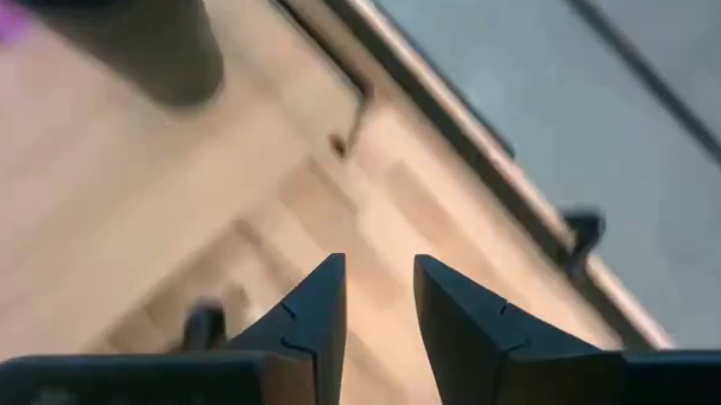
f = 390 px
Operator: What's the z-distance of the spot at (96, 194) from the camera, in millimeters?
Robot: 269 millimeters
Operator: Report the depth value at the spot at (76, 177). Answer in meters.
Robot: 0.27 meters
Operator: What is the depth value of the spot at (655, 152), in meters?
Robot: 1.48 meters
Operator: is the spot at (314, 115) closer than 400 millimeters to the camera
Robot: yes
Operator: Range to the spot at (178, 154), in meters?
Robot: 0.28 meters
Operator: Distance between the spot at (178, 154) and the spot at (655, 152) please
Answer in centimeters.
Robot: 176 centimeters
